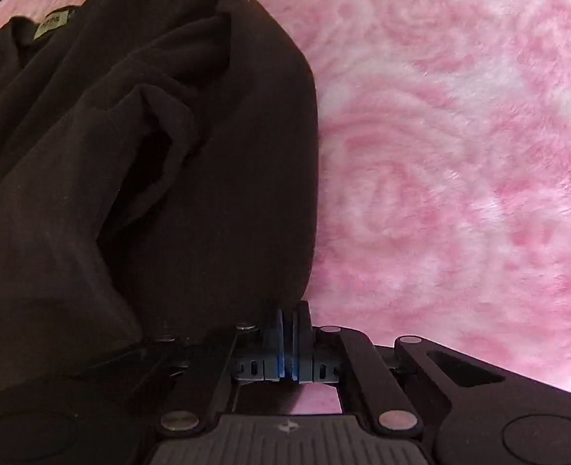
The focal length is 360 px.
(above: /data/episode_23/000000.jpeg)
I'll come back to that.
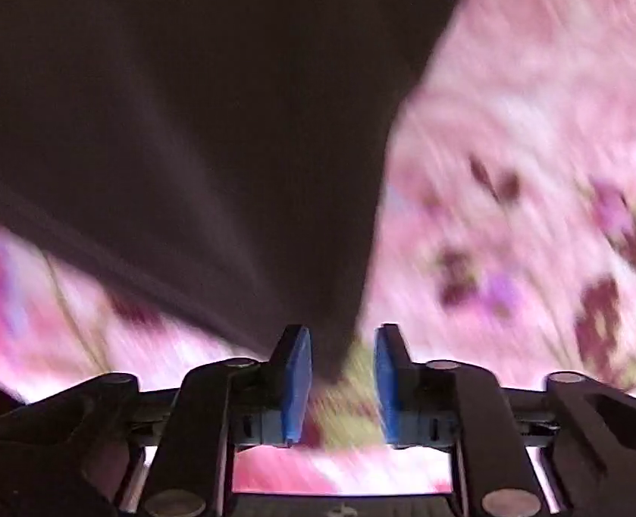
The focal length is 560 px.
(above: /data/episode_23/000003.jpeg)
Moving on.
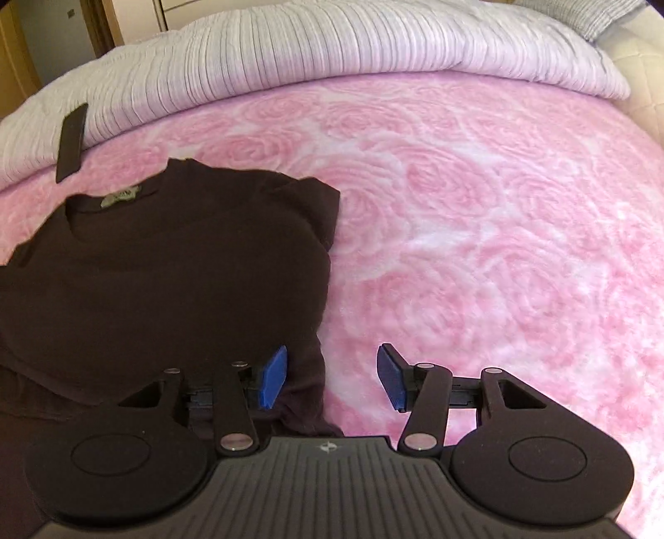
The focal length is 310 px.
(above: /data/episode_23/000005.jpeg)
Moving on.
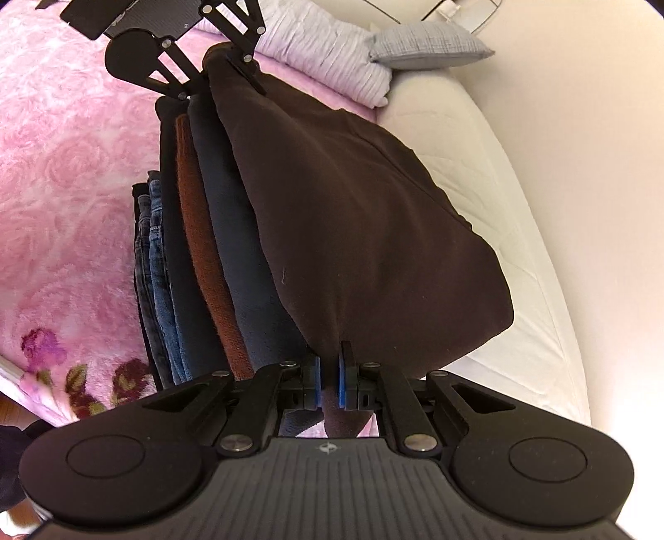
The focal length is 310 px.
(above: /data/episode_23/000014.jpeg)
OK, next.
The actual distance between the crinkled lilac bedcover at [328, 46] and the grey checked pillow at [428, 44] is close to 33.0 cm.
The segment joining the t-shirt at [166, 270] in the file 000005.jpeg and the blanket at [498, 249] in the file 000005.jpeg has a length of 26.6 cm.
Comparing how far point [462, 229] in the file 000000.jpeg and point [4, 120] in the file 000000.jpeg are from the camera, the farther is point [4, 120] in the file 000000.jpeg.
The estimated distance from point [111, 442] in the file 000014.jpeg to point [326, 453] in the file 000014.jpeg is 4.7 cm.
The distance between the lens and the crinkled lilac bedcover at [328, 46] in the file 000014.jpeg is 79.1 cm.
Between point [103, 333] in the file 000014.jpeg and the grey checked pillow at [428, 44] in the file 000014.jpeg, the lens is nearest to point [103, 333] in the file 000014.jpeg.
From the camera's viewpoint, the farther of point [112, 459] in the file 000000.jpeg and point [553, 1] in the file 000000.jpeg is point [553, 1] in the file 000000.jpeg.
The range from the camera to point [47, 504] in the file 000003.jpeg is 5.6 cm.
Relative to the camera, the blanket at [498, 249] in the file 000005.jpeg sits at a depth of 22.5 cm.
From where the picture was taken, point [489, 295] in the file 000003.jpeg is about 25.5 cm away.
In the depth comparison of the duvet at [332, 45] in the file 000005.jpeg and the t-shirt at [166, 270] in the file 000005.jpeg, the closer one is the t-shirt.
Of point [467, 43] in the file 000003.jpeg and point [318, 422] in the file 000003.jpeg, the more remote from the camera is point [467, 43] in the file 000003.jpeg.
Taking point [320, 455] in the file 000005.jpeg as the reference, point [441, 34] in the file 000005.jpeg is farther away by 33.4 cm.
